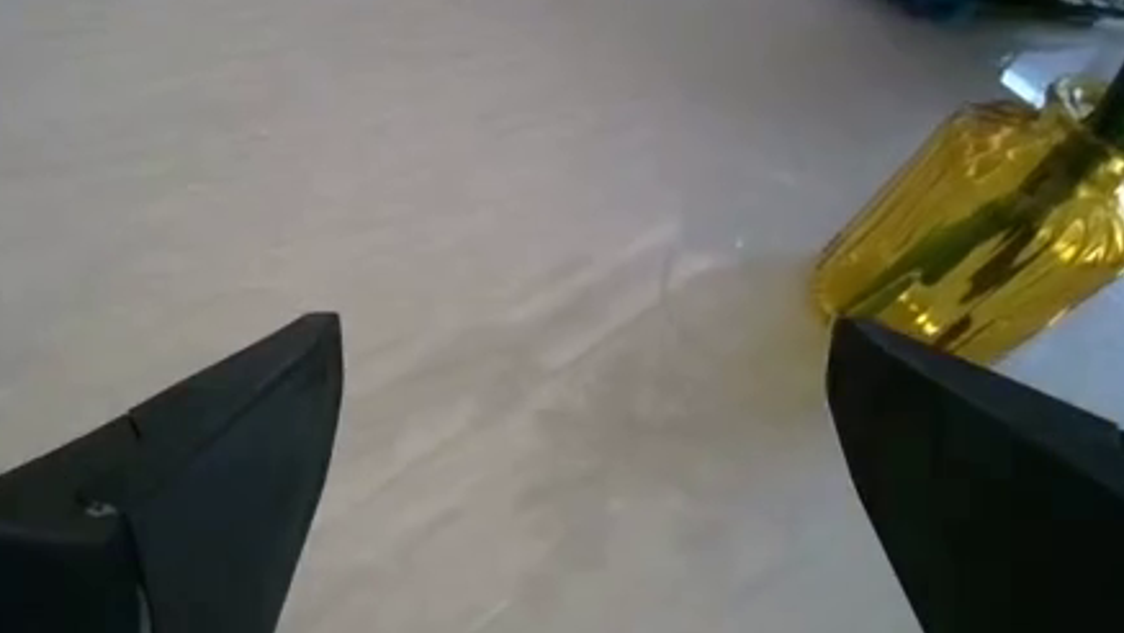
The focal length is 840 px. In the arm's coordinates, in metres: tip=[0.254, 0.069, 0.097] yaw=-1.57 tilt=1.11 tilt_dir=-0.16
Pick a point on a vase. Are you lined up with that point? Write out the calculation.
Vase: at (991, 227)
Where the gripper would land, going straight down: (380, 614)
Error right in the picture ≈ 0.154 m
Error up in the picture ≈ 0.097 m
Picture right, in the arm's axes = (cos(yaw), sin(yaw)) = (cos(-1.57), sin(-1.57)) = (0.001, -1.000)
Picture up, in the arm's axes = (-sin(yaw), cos(yaw)) = (1.000, 0.001)
Move = error right × picture right + error up × picture up = 0.154 × (0.001, -1.000) + 0.097 × (1.000, 0.001) = (0.097, -0.154) m
New position = tip + move = (0.254, 0.069) + (0.097, -0.154) = (0.351, -0.085) m
Length of the move = √(0.097² + (-0.154)²) = 0.182 m
Lined up (within 0.02 m)? 0.182 ≥ 0.02, so no
